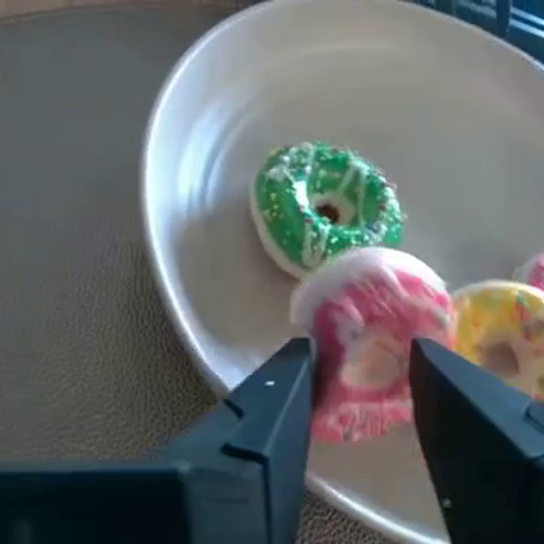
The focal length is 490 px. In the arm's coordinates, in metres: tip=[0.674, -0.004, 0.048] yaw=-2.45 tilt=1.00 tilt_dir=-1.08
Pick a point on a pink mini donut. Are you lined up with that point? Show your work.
Pink mini donut: pixel (369, 340)
Spot straight below the gripper: (366, 357)
Gap right in the picture ≈ 0.000 m
Gap up in the picture ≈ 0.004 m
Picture right, in the arm's axes = (cos(yaw), sin(yaw)) = (cos(-2.45), sin(-2.45)) = (-0.770, -0.638)
Picture up, in the arm's axes = (-sin(yaw), cos(yaw)) = (0.638, -0.770)
Move = gap right × picture right + gap up × picture up = 0.000 × (-0.770, -0.638) + 0.004 × (0.638, -0.770) = (0.003, -0.003) m
Goal = tip + move = (0.674, -0.004) + (0.003, -0.003) = (0.677, -0.007) m
Length of the move = √(0.003² + (-0.003)²) = 0.004 m
Lined up (within 0.02 m)? 0.004 < 0.02, so yes
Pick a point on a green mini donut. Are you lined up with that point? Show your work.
Green mini donut: pixel (328, 204)
Spot straight below the gripper: (366, 357)
Gap right in the picture ≈ -0.002 m
Gap up in the picture ≈ 0.063 m
Picture right, in the arm's axes = (cos(yaw), sin(yaw)) = (cos(-2.45), sin(-2.45)) = (-0.770, -0.638)
Picture up, in the arm's axes = (-sin(yaw), cos(yaw)) = (0.638, -0.770)
Move = gap right × picture right + gap up × picture up = -0.002 × (-0.770, -0.638) + 0.063 × (0.638, -0.770) = (0.042, -0.047) m
Goal = tip + move = (0.674, -0.004) + (0.042, -0.047) = (0.716, -0.051) m
Length of the move = √(0.042² + (-0.047)²) = 0.063 m
Lined up (within 0.02 m)? 0.063 ≥ 0.02, so no
